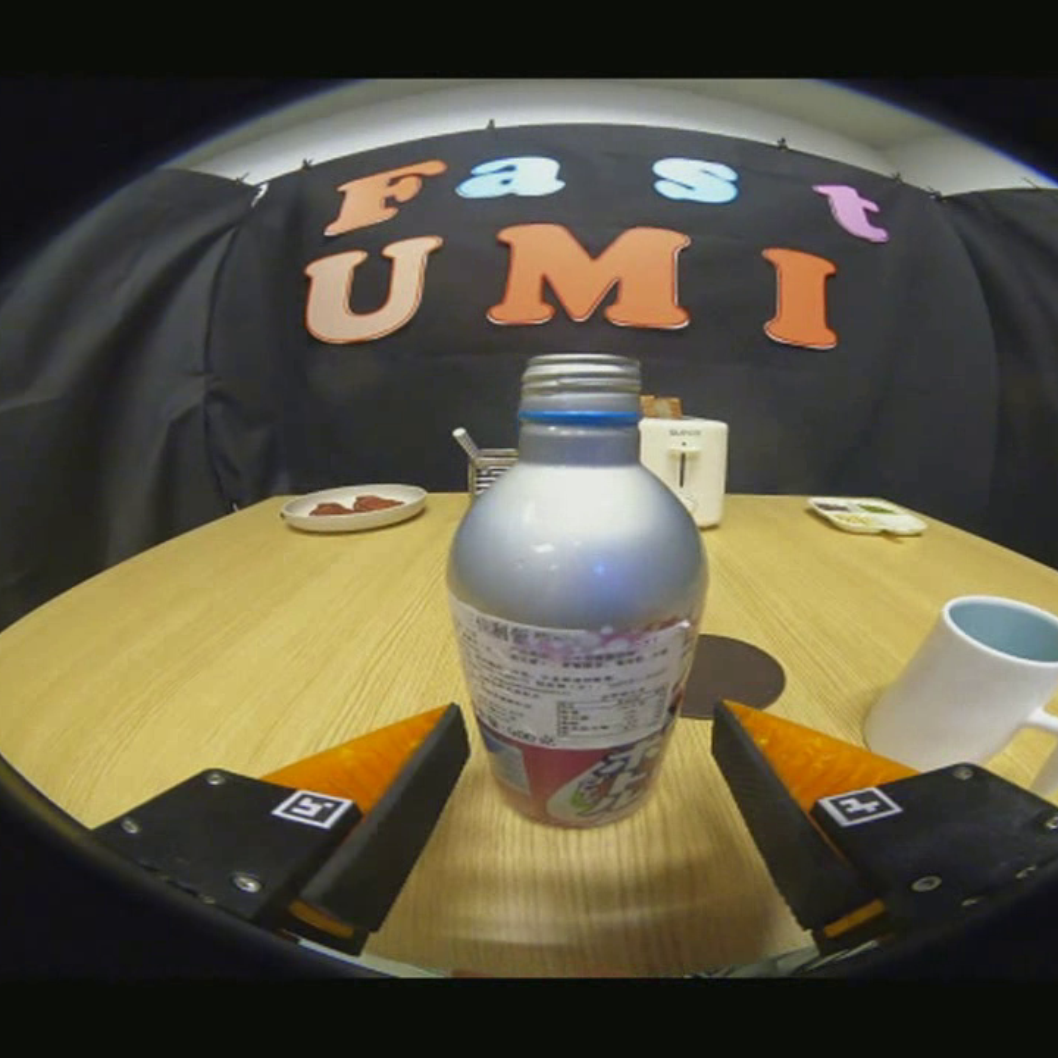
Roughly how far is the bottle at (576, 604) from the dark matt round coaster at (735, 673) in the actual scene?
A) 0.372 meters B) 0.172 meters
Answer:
B
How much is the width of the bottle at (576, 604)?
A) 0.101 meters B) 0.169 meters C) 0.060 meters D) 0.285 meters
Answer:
C
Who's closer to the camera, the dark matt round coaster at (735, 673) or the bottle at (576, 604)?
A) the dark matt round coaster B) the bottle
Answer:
B
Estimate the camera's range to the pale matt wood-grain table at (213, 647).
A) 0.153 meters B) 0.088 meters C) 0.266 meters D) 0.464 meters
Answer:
C
